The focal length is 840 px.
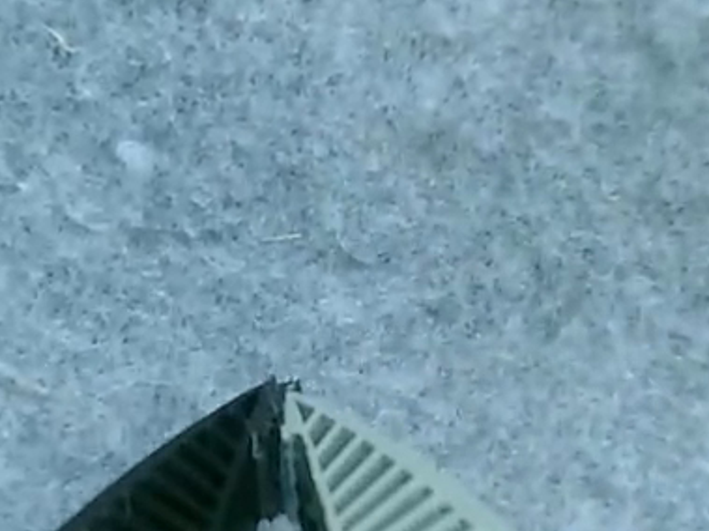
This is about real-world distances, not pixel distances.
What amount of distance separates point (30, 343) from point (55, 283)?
1.1 centimetres

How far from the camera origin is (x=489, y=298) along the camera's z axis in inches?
5.24

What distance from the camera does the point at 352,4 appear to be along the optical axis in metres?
0.12

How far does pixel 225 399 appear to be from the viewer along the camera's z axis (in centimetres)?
13.6

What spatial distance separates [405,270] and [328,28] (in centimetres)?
3.8

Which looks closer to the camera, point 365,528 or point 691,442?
point 365,528

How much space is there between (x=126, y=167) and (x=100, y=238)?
0.039 ft

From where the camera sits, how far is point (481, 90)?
0.13 meters

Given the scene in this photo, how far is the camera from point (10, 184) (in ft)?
0.42

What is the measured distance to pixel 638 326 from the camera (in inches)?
5.29

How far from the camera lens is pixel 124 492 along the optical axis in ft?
0.33

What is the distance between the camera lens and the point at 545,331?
134mm

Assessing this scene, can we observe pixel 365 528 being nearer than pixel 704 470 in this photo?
Yes

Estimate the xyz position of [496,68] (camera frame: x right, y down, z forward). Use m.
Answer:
(0.021, -0.029, 0.126)

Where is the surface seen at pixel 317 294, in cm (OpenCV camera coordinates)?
(-0.6, 0.5, 13.2)

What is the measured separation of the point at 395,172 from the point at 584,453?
5.5 centimetres

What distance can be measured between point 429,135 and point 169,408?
60mm

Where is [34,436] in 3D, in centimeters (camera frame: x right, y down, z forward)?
(-5.2, 2.8, 13.5)

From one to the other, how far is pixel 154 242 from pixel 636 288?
0.07 m

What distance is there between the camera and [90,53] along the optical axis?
0.12m
